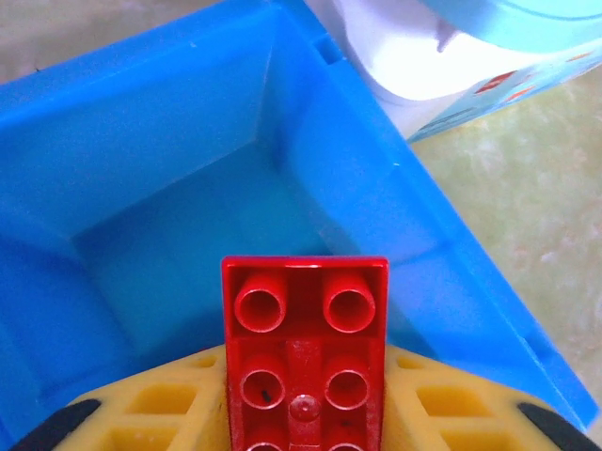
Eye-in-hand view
the red lego near (305, 348) further from lens than the point at (178, 304)
Answer: no
how much further back is the point at (39, 273) compared to the point at (101, 406)
I need it in cm. Roughly is fine. Leave out the unit.
Answer: 8
Tell me the distance from the viewpoint to the point at (237, 224). I need it in cm. Roughly is fine. Leave out the unit.
Answer: 23
distance from camera to the blue tray near (187, 140) (cm)? Roughly is fine. Leave out the unit.
Answer: 19
The point at (551, 395) and the point at (104, 195): which is further from the camera?
Answer: point at (104, 195)
